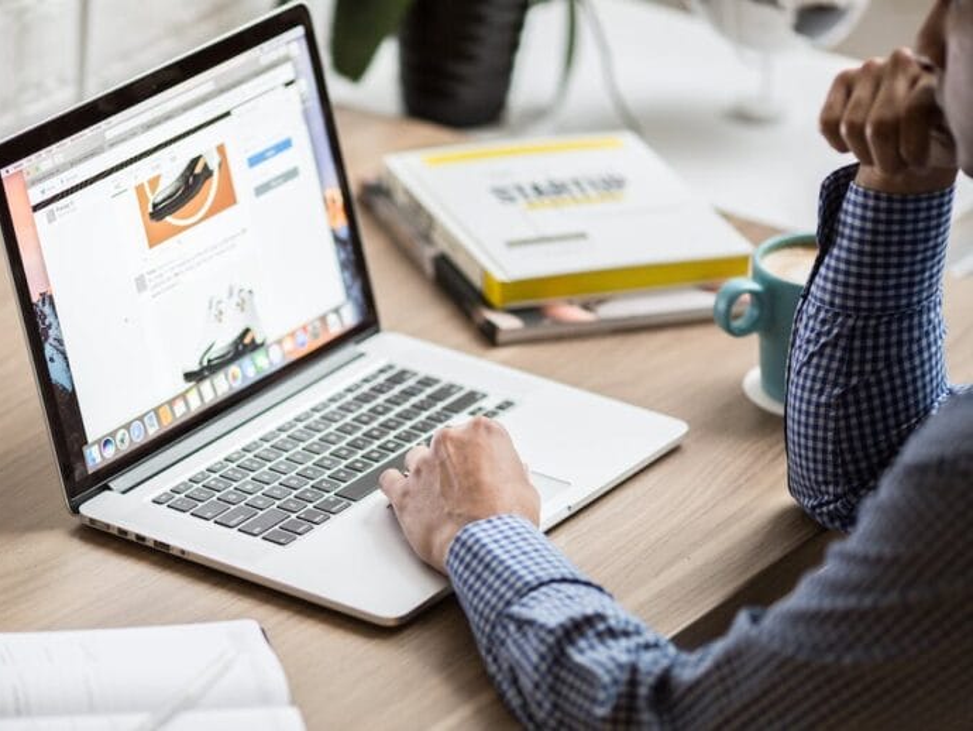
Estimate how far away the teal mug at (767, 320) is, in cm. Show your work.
Edge pixels: (805, 232), (767, 412)
True span ~ 13.1 cm
Apparent span = sqrt((805 - 767)**2 + (412 - 232)**2) = 184 px
Focal length ~ 2960 px
Depth = focal length * true span / apparent span = 2960 * 13.1 / 184 = 210.7 cm
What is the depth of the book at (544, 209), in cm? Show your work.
Edge pixels: (385, 158), (747, 269)
True span ~ 29.5 cm
Apparent span = sqrt((747 - 385)**2 + (269 - 158)**2) = 379 px
Depth = focal length * true span / apparent span = 2960 * 29.5 / 379 = 230.4 cm
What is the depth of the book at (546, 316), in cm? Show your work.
Edge pixels: (361, 202), (712, 318)
True span ~ 27.8 cm
Apparent span = sqrt((712 - 361)**2 + (318 - 202)**2) = 370 px
Depth = focal length * true span / apparent span = 2960 * 27.8 / 370 = 222.4 cm
